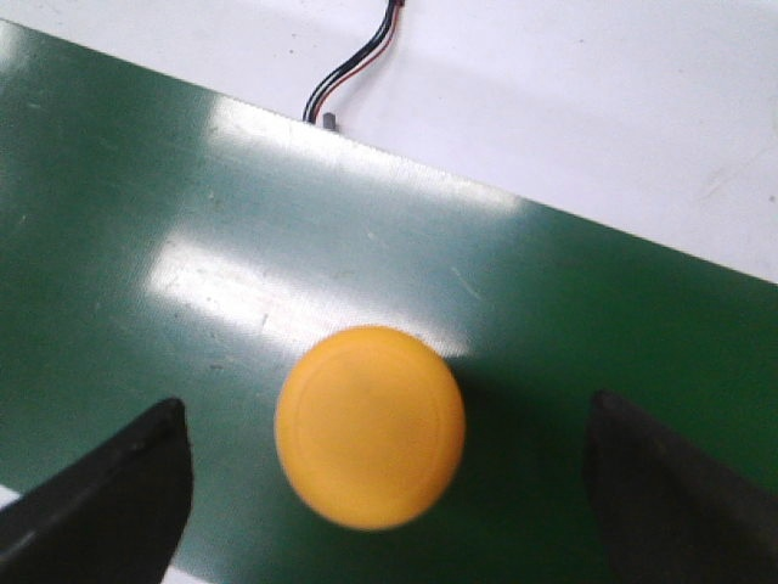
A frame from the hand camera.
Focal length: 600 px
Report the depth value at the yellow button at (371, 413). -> Approx. 11.9 centimeters.
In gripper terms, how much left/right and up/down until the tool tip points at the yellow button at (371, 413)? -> 0.6 centimeters to the left, then 0.4 centimeters up.
